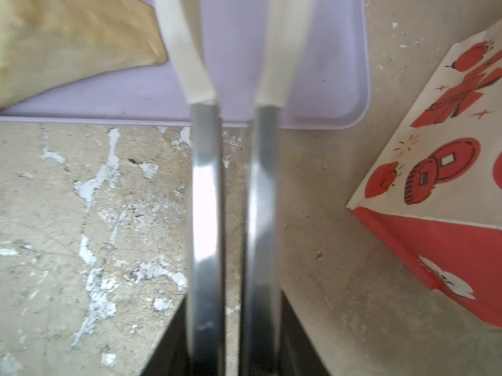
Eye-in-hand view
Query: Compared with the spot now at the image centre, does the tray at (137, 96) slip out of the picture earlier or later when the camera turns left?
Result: later
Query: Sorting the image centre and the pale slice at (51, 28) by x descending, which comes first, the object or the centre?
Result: the centre
